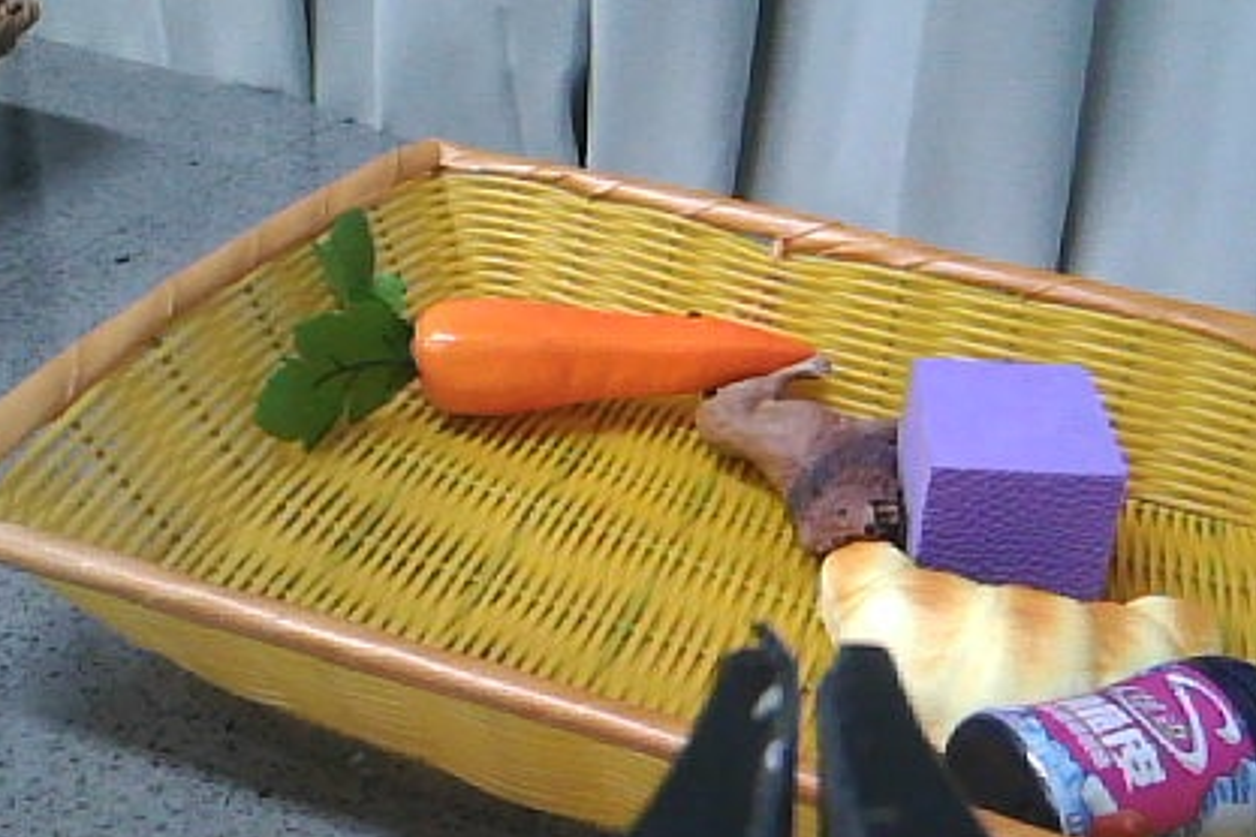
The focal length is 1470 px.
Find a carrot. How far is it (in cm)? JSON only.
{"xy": [495, 353], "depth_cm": 49.3}
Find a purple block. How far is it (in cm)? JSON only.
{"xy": [1010, 450], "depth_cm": 43.5}
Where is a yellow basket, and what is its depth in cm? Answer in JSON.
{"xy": [507, 600], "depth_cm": 43.2}
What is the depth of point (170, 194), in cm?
65.6
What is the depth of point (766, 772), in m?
0.09
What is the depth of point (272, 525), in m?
0.44
